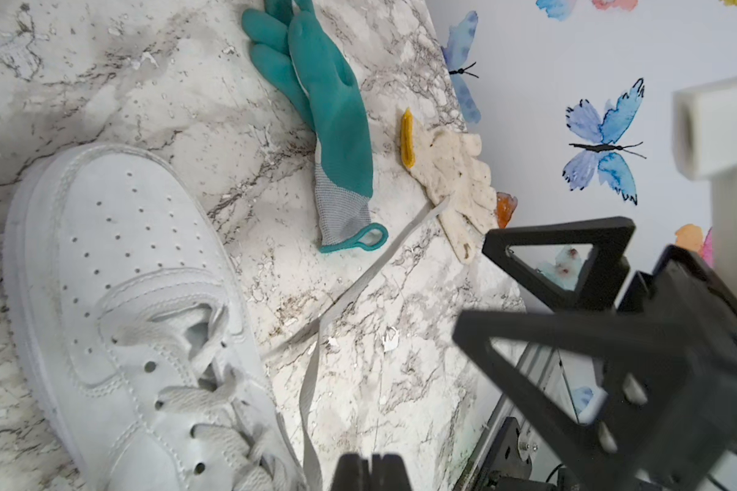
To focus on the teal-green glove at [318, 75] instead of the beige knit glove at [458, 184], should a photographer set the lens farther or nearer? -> nearer
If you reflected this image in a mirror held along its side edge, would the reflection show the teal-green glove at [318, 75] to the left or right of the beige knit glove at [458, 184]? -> right
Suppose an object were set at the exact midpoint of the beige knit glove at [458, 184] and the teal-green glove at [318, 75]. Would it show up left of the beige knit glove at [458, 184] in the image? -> yes
